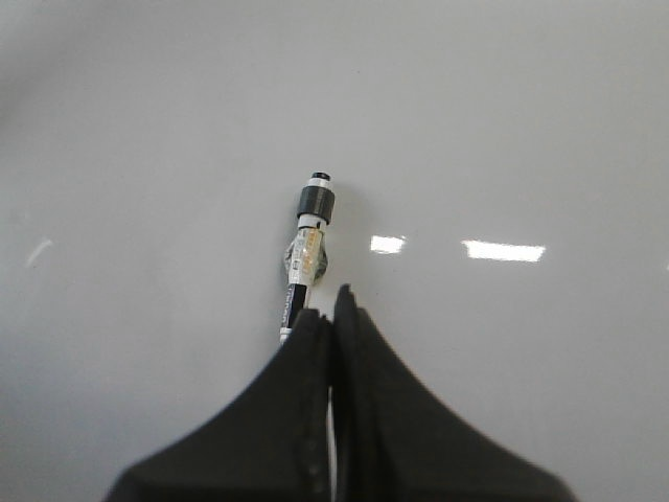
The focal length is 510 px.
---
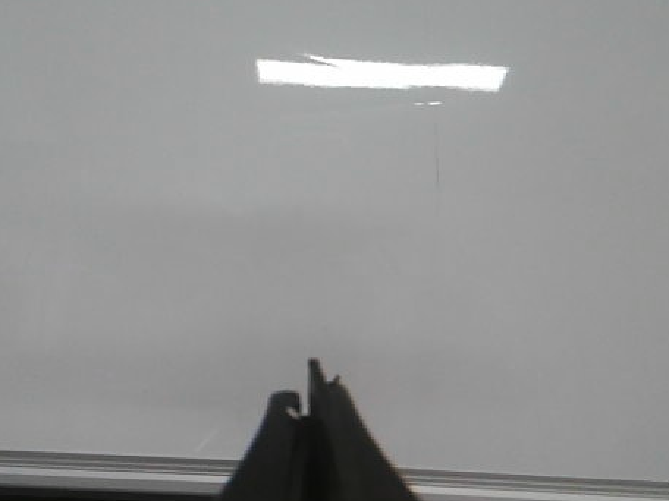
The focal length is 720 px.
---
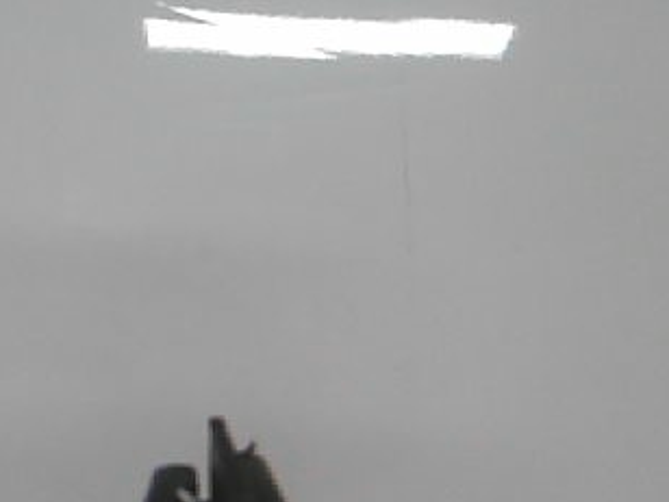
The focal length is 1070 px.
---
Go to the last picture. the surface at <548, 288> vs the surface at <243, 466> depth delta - 26 cm.
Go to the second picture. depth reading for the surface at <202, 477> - 38 cm.
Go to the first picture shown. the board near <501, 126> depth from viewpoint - 37 cm.
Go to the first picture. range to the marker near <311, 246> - 34 cm.
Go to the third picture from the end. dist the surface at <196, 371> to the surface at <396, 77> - 25 cm.
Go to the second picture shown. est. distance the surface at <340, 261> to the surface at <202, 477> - 14 cm.
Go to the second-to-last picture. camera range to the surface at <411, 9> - 33 cm.
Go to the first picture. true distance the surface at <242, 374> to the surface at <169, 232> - 11 cm.
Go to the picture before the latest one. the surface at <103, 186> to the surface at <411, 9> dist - 17 cm.
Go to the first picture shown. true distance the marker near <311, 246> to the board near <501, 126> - 16 cm.
